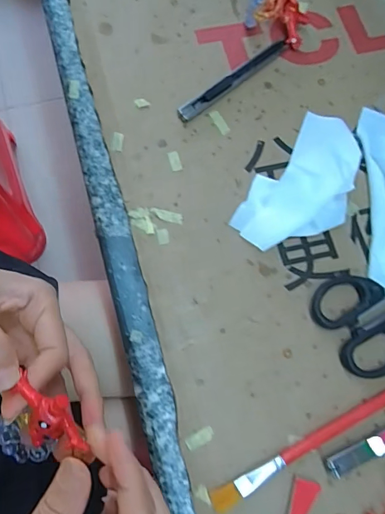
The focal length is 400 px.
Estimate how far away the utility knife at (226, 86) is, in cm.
32.3
